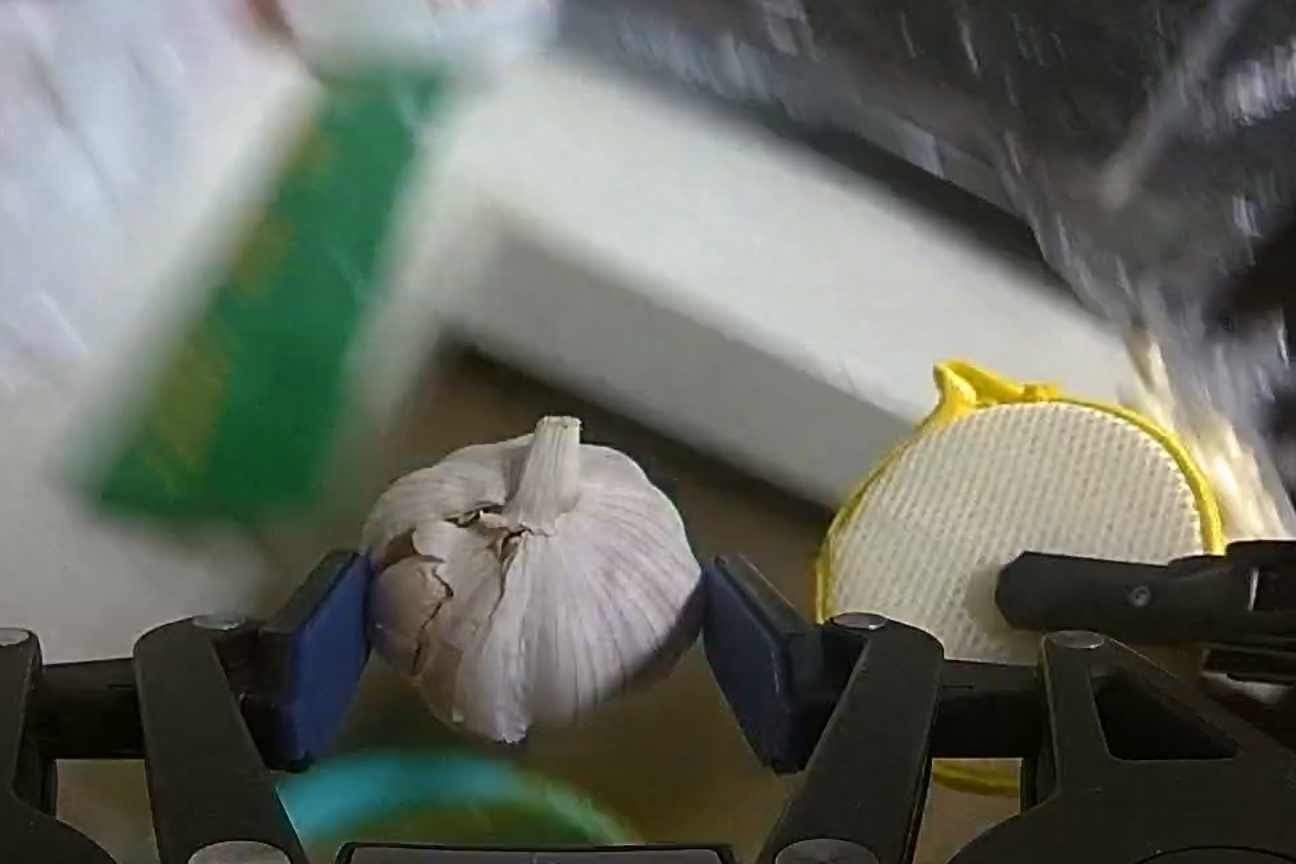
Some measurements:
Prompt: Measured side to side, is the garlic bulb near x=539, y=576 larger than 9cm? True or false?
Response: false

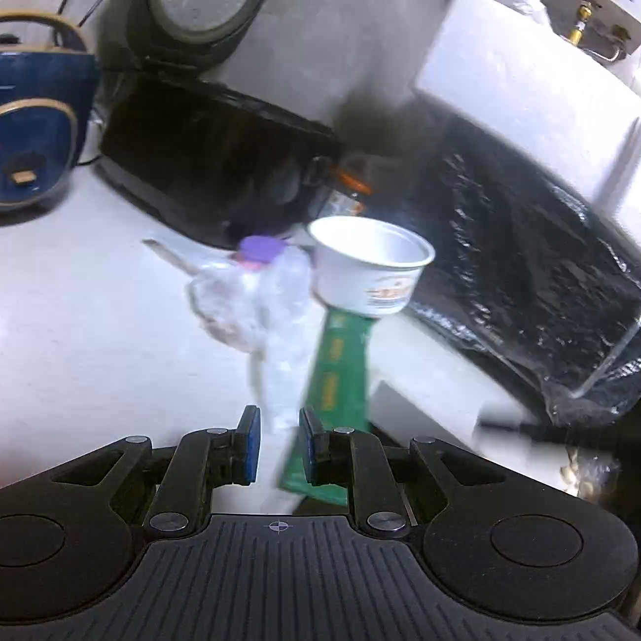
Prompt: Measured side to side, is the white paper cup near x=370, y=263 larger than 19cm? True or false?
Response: false

